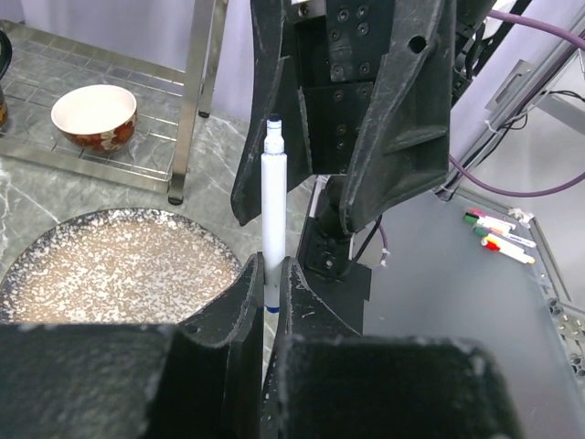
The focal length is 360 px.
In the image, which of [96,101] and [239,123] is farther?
[239,123]

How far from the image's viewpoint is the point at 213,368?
0.047m

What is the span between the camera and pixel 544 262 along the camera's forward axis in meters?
0.767

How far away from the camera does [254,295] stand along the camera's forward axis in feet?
0.327

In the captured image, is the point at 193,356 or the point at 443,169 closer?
the point at 193,356

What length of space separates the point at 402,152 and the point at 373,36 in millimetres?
61

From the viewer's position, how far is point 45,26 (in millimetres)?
774

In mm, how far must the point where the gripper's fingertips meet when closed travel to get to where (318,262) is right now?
413

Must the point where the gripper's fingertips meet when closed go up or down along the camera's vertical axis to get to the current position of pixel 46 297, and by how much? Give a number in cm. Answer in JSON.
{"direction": "down", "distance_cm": 6.7}

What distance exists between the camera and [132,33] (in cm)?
74.7

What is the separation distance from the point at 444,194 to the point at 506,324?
0.321 metres

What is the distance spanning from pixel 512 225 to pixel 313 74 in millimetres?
805

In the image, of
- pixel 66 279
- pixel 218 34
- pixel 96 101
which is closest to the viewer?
pixel 66 279

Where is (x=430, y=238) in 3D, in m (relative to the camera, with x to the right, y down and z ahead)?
(0.276, 0.032, 0.706)

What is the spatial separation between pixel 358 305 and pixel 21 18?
92.0 centimetres

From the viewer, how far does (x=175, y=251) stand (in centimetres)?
49.0

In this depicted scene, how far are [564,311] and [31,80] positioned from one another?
1.070 m

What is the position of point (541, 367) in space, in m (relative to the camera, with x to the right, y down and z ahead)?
(0.406, 0.236, 0.574)

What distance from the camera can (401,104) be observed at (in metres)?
0.149

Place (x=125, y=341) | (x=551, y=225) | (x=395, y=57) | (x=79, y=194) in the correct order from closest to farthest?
1. (x=125, y=341)
2. (x=395, y=57)
3. (x=79, y=194)
4. (x=551, y=225)

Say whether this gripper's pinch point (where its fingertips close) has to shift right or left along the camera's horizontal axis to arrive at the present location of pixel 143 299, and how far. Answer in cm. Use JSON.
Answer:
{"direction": "left", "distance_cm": 17.4}

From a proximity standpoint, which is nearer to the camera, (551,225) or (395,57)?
(395,57)

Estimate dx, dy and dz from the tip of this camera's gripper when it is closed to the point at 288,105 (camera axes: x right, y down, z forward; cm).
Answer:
(0.4, -7.5, 2.7)

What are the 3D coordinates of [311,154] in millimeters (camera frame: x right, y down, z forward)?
(11, -39, 206)

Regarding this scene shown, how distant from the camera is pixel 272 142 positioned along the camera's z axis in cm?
12.5

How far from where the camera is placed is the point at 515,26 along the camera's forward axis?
0.643 m
